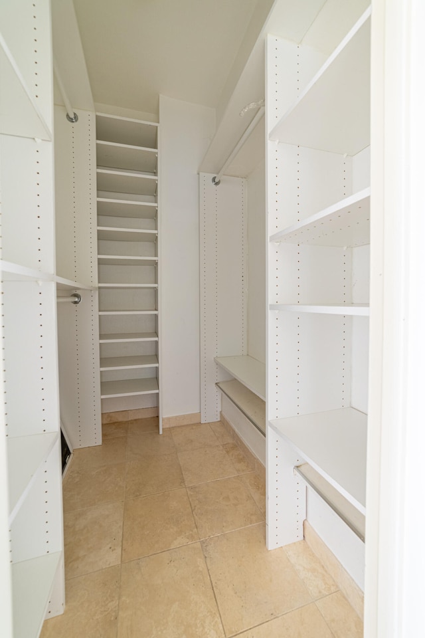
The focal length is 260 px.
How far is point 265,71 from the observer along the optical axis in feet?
3.54

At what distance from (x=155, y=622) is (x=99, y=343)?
1563 millimetres

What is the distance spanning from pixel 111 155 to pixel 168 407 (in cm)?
213

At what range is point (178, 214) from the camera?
2180 millimetres

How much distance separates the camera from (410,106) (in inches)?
17.0

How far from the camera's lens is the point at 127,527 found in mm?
1233

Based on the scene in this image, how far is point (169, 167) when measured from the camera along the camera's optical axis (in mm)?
2133

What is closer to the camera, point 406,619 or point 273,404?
point 406,619

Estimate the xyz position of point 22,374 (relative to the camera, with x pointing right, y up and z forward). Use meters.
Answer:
(-0.64, -0.19, 0.87)

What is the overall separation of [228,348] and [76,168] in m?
1.83

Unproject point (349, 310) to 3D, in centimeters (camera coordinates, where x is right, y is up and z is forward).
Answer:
(36, 2, 68)

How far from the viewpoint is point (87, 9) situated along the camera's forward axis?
56.9 inches

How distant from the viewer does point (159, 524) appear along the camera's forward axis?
49.1 inches

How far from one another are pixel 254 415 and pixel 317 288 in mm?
848

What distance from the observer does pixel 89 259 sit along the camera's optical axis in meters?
1.91

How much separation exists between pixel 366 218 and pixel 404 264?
17.4 inches

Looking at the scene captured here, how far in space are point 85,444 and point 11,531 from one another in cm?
115

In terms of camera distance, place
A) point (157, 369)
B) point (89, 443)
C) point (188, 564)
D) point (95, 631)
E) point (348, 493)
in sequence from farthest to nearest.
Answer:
point (157, 369), point (89, 443), point (188, 564), point (95, 631), point (348, 493)

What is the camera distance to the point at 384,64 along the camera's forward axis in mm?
466

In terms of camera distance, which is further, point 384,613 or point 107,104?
point 107,104

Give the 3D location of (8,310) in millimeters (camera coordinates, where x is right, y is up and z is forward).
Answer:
(-665, 29, 833)

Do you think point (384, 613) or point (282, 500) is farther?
point (282, 500)

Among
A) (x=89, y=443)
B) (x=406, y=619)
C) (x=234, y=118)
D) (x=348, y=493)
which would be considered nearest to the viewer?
(x=406, y=619)
